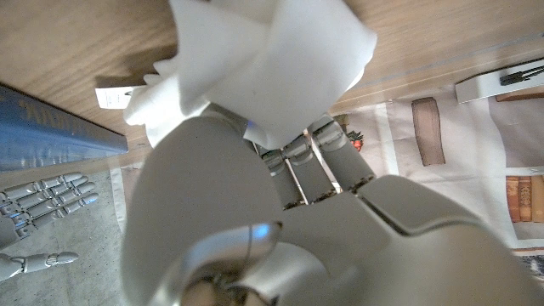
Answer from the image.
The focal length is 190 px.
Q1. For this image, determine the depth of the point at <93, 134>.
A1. The point at <93, 134> lies at roughly 193 mm from the camera.

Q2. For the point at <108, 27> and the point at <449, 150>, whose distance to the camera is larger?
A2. Ranking the point at <108, 27> and the point at <449, 150> by depth, the farther comes out as the point at <449, 150>.

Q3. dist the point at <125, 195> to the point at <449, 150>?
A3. As the crow flies, the point at <125, 195> to the point at <449, 150> is 1139 mm.

